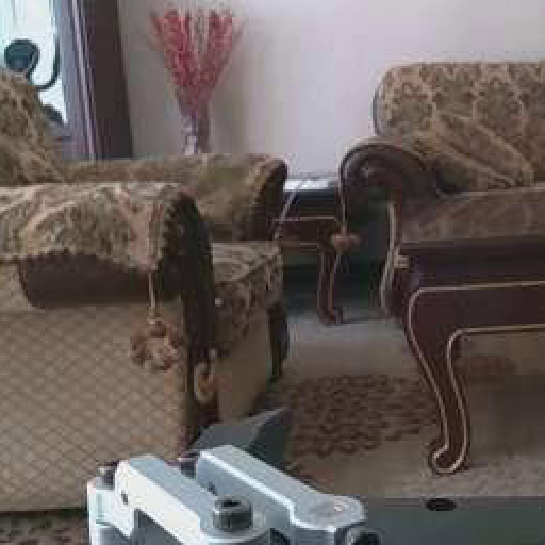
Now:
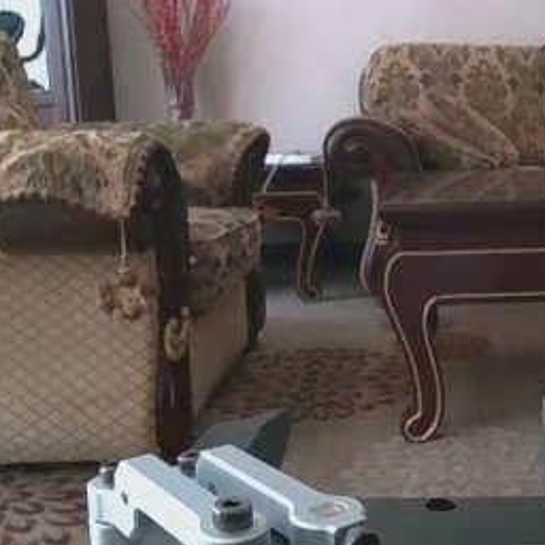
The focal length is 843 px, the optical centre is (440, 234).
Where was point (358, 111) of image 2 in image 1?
[373, 133]
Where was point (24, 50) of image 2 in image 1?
[40, 78]
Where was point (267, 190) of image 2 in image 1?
[285, 216]
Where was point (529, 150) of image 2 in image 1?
[543, 166]
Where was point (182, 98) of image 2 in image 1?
[197, 125]
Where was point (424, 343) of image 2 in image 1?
[448, 374]
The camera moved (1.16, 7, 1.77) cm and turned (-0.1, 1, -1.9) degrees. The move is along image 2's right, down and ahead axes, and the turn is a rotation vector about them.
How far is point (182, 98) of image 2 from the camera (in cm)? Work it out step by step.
In image 1: (197, 125)
Lens distortion: small
With the camera's turn undone = (197, 125) rotated by (0.1, -1, 1.9) degrees = (185, 115)
Disparity in y = 115 - 98 = 17 px
Pixels from centre = 115 - 234 = -119 px
Depth = (focal length × move down - pixels from centre × move ahead) / disparity = (843 × 7 - (-119) × 1.77) / 17 = (5901 - (-210.63)) / 17 = 6111.63 / 17 = 359.5 cm
